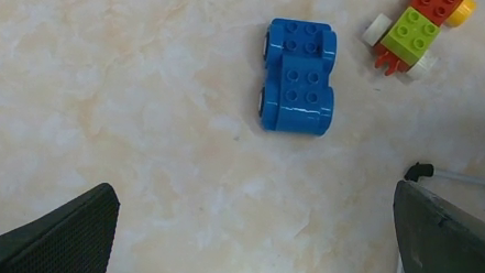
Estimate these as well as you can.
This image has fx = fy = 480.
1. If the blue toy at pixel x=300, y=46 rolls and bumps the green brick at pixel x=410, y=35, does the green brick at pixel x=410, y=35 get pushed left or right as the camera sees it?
right
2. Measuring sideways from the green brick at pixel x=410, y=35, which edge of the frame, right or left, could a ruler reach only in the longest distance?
left
